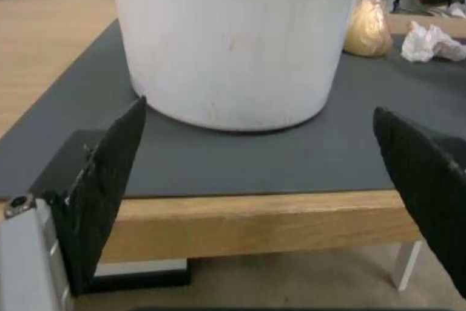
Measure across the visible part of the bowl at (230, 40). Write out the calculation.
Physical size ≈ 17.6 cm
Opposite edges: (120, 28), (340, 53)
Size in pixels = √((340 − 120)² + (53 − 28)²) = 221 px
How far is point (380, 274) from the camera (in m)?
1.19
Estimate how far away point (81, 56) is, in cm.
33.5
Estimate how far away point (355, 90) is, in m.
0.32
